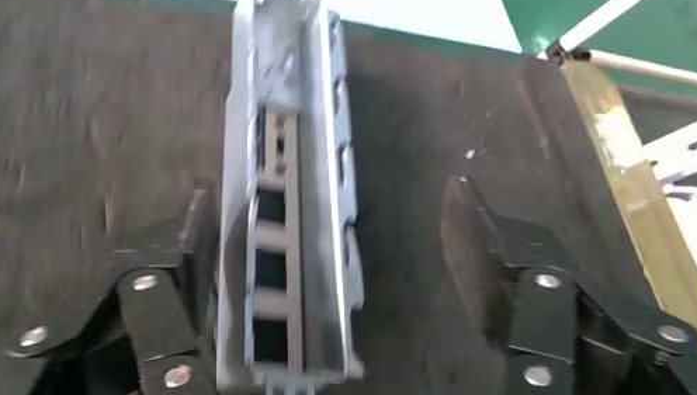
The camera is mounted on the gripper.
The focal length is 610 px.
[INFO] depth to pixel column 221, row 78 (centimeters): 18.6
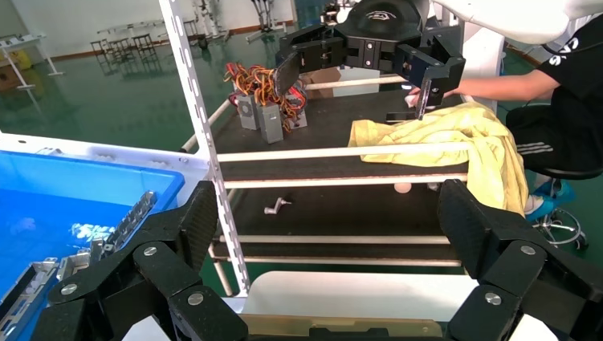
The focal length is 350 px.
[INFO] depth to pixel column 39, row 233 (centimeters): 51.7
